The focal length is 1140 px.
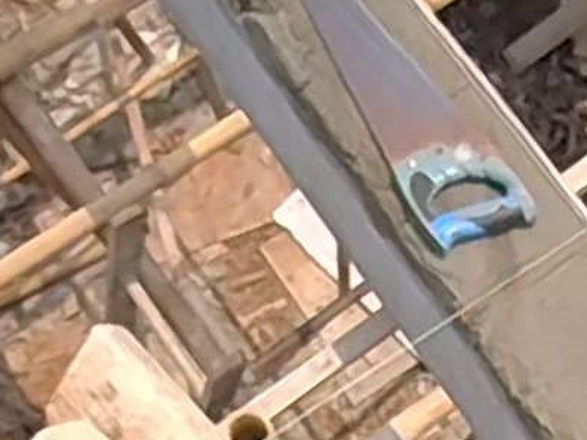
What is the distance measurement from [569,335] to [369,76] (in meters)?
0.380

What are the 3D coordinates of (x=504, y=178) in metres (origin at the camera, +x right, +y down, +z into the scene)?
(0.238, -0.047, 1.275)

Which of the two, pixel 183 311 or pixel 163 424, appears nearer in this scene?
pixel 163 424

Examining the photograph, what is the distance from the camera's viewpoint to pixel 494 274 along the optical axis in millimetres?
1262

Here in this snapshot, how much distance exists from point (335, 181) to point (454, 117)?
0.198 m

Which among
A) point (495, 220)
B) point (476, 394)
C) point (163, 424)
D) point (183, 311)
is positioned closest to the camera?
point (163, 424)

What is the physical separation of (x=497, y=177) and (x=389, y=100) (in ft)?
0.514

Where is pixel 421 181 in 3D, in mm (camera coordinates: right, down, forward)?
(146, -44, 1291)

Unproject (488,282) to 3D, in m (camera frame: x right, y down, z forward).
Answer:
(0.218, 0.069, 1.258)

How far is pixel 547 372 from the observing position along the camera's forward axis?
4.010 ft

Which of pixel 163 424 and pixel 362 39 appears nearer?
pixel 163 424

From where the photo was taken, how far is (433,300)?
1.323m

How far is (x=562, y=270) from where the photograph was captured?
4.114 feet

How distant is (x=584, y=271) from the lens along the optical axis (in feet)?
4.094

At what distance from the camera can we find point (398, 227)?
129.7cm

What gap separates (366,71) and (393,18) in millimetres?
76

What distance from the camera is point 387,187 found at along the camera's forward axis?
1.308 metres

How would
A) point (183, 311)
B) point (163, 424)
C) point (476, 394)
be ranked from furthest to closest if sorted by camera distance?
1. point (183, 311)
2. point (476, 394)
3. point (163, 424)

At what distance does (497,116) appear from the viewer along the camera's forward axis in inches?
51.78

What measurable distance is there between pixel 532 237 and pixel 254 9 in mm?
439

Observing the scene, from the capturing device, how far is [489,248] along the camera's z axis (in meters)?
1.269

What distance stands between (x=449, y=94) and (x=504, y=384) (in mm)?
342

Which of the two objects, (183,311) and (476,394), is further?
(183,311)
